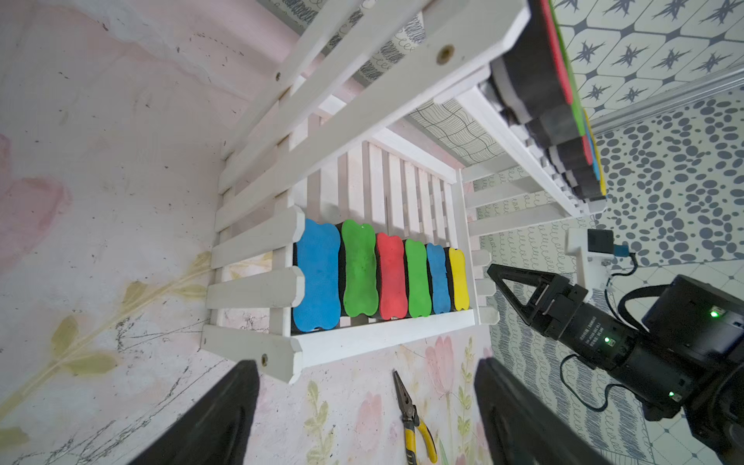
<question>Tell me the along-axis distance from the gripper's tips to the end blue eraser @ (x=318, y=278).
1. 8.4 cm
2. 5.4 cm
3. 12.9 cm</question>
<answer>1</answer>
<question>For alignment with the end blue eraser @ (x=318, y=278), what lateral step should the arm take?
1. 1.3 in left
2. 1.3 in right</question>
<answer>1</answer>
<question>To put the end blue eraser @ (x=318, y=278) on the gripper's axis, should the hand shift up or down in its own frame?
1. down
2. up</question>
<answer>1</answer>
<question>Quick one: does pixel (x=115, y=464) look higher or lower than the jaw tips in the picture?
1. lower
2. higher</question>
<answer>1</answer>
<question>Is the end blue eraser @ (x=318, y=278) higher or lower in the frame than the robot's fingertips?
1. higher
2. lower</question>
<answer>1</answer>
